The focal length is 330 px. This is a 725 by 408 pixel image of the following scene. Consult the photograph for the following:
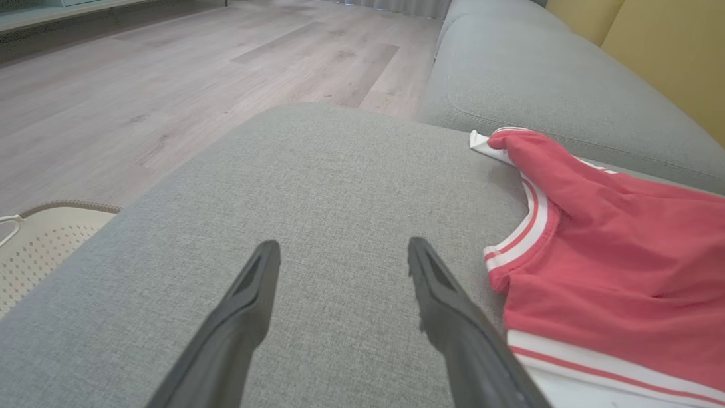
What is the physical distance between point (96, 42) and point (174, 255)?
2094 millimetres

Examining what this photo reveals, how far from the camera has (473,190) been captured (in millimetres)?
301

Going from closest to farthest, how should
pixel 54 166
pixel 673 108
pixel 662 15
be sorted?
pixel 673 108, pixel 54 166, pixel 662 15

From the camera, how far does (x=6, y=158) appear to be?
80.8 cm

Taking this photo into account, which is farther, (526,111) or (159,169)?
(159,169)

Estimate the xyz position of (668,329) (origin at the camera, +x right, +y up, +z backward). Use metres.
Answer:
(0.175, -0.071, -0.183)

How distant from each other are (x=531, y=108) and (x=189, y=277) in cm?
59.6

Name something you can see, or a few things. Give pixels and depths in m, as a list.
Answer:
- shirt (635, 273): 0.224 m

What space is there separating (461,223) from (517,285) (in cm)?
7.5

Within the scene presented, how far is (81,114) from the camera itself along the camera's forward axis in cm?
103.9

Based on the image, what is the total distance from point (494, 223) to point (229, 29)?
7.671 feet

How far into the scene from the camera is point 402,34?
257.0cm

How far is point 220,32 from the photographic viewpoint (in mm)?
1996

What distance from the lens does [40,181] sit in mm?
762

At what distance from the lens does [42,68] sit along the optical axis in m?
1.292

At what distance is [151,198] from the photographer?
0.271 metres

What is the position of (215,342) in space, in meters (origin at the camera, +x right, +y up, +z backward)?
(-0.031, -0.029, -0.065)

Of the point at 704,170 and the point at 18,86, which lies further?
the point at 18,86
